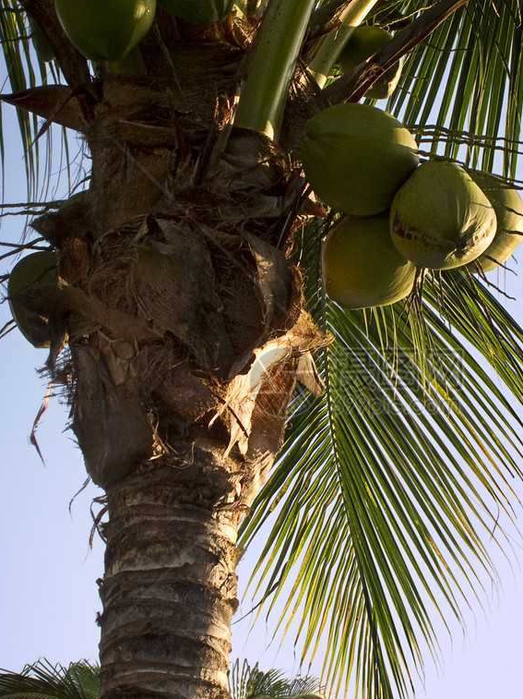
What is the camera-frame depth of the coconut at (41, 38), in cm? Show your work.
Opposite edges: (31, 19), (48, 62)
True size across the view: about 10.6 cm
Size in the image = sqrt((48 - 31)^2 + (62 - 19)^2) = 46 px
Focal length: about 920 px
Depth = focal length * true size / size in the image = 920 * 10.6 / 46 = 212.0 cm
